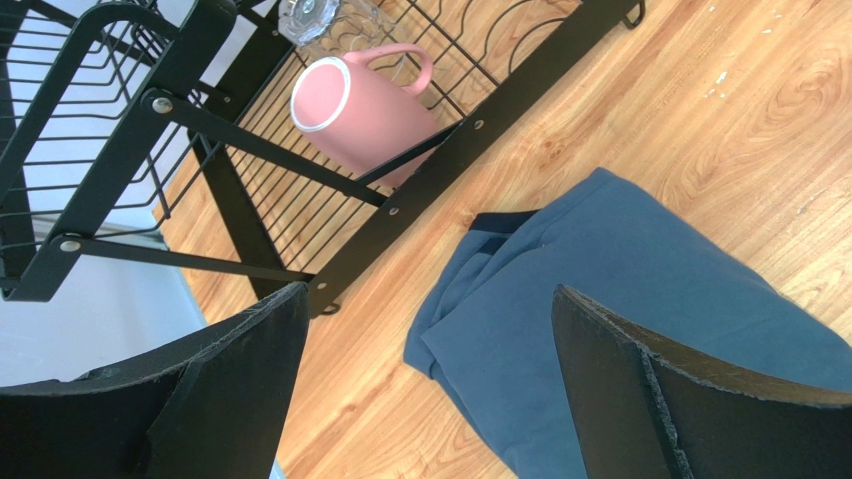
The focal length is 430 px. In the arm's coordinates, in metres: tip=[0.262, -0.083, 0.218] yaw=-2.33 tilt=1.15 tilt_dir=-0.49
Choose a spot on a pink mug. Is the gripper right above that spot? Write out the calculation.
Pink mug: at (359, 115)
Going straight down, the gripper lands at: (573, 317)
Offset right in the picture ≈ -0.115 m
Offset up in the picture ≈ 0.140 m
Picture right, in the arm's axes = (cos(yaw), sin(yaw)) = (cos(-2.33), sin(-2.33)) = (-0.688, -0.725)
Picture up, in the arm's axes = (-sin(yaw), cos(yaw)) = (0.725, -0.688)
Move = offset right · picture right + offset up · picture up = -0.115 · (-0.688, -0.725) + 0.140 · (0.725, -0.688) = (0.181, -0.013) m
New position = tip + move = (0.262, -0.083) + (0.181, -0.013) = (0.443, -0.096) m
Length of the move = √(0.181² + (-0.013)²) = 0.181 m
Lined up (within 0.02 m)? 0.181 ≥ 0.02, so no
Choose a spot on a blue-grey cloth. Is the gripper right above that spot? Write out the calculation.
Blue-grey cloth: at (604, 243)
Going straight down, the gripper lands at: (573, 317)
Offset right in the picture ≈ 0.032 m
Offset up in the picture ≈ 0.047 m
Picture right, in the arm's axes = (cos(yaw), sin(yaw)) = (cos(-2.33), sin(-2.33)) = (-0.688, -0.725)
Picture up, in the arm's axes = (-sin(yaw), cos(yaw)) = (0.725, -0.688)
Move = offset right · picture right + offset up · picture up = 0.032 · (-0.688, -0.725) + 0.047 · (0.725, -0.688) = (0.012, -0.056) m
New position = tip + move = (0.262, -0.083) + (0.012, -0.056) = (0.274, -0.139) m
Length of the move = √(0.012² + (-0.056)²) = 0.057 m
Lined up (within 0.02 m)? 0.057 ≥ 0.02, so no
